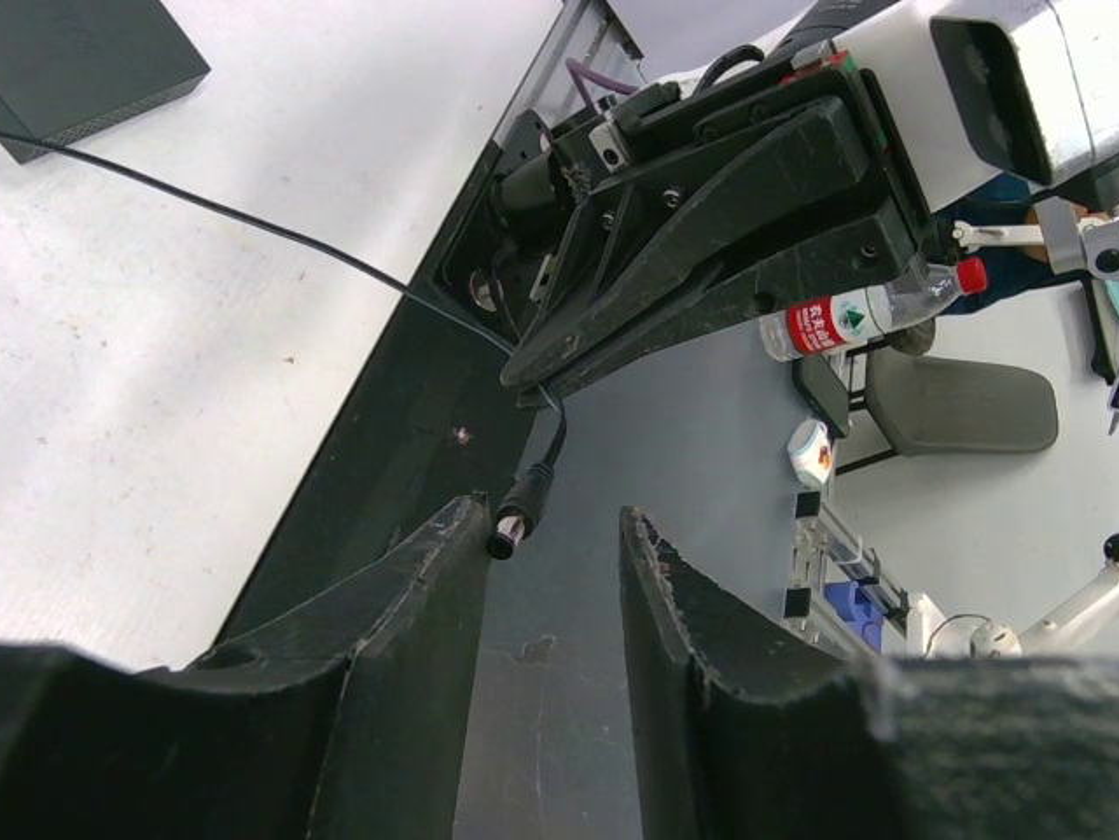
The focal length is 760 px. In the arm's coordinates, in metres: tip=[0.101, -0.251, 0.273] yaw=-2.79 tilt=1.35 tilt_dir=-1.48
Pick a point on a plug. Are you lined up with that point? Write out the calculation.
Plug: at (506, 541)
Going straight down, the gripper lands at: (87, 607)
Error right in the picture ≈ -0.004 m
Error up in the picture ≈ -0.005 m, after correcting for the viewing angle (in raw pixels, the point is above the landing spot)
Picture right, in the arm's axes = (cos(yaw), sin(yaw)) = (cos(-2.79), sin(-2.79)) = (-0.939, -0.344)
Picture up, in the arm's axes = (-sin(yaw), cos(yaw)) = (0.344, -0.939)
Move = error right × picture right + error up × picture up = -0.004 × (-0.939, -0.344) + (-0.005) × (0.344, -0.939) = (0.002, 0.006) m
Goal = tip + move = (0.101, -0.251) + (0.002, 0.006) = (0.103, -0.245) m
Distance to move = √(0.002² + 0.006²) = 0.006 m
Lined up (within 0.02 m)? 0.006 < 0.02, so yes
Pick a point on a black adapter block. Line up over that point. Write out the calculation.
Black adapter block: at (58, 65)
Going straight down, the gripper lands at: (87, 607)
Error right in the picture ≈ -0.067 m
Error up in the picture ≈ 0.221 m
Picture right, in the arm's axes = (cos(yaw), sin(yaw)) = (cos(-2.79), sin(-2.79)) = (-0.939, -0.344)
Picture up, in the arm's axes = (-sin(yaw), cos(yaw)) = (0.344, -0.939)
Move = error right × picture right + error up × picture up = -0.067 × (-0.939, -0.344) + 0.221 × (0.344, -0.939) = (0.139, -0.184) m
Goal = tip + move = (0.101, -0.251) + (0.139, -0.184) = (0.240, -0.435) m
Distance to move = √(0.139² + (-0.184)²) = 0.231 m
Lined up to begin with (within 0.02 m)? 0.231 ≥ 0.02, so no
